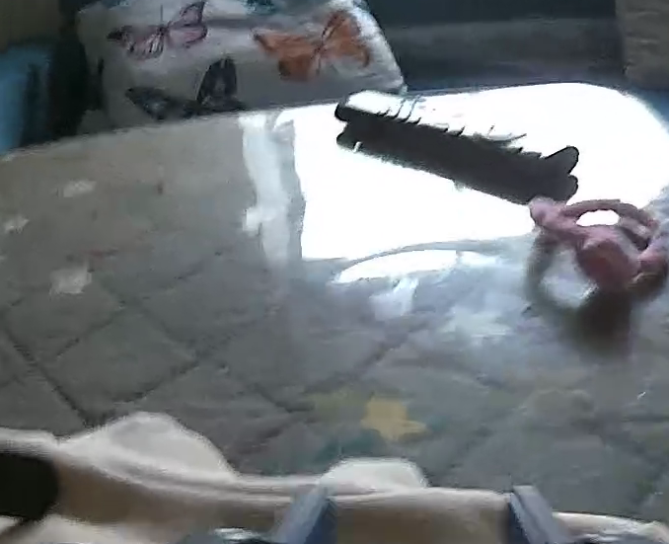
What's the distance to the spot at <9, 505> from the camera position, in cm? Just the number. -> 17.9
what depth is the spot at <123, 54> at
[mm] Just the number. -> 1467
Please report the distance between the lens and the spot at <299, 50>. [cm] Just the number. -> 146.5
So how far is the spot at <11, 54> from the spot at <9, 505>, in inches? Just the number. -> 67.4
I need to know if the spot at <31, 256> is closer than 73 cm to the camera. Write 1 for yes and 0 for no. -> 1
